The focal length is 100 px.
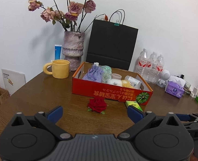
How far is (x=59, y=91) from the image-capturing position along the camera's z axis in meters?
0.387

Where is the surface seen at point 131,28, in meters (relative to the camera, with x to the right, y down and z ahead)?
(0.181, -0.285, 0.478)

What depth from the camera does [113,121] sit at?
29.5 cm

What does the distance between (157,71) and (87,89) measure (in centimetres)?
54.0

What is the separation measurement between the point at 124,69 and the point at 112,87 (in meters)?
0.244

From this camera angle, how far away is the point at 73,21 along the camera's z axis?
451mm

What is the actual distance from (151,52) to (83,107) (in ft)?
1.962

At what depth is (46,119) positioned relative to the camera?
0.077m

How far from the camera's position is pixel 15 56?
0.687 meters

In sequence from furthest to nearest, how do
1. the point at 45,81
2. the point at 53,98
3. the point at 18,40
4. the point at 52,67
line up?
the point at 18,40
the point at 52,67
the point at 45,81
the point at 53,98

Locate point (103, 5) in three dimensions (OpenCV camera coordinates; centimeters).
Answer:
(3.1, -48.8, 52.6)

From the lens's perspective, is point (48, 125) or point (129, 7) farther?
point (129, 7)

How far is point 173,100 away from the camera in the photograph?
49.6 centimetres

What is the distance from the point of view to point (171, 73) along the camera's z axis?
2.238ft

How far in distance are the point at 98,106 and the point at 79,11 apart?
43.1 centimetres

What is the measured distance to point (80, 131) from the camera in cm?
23.9

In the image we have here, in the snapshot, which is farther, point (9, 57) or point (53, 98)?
point (9, 57)
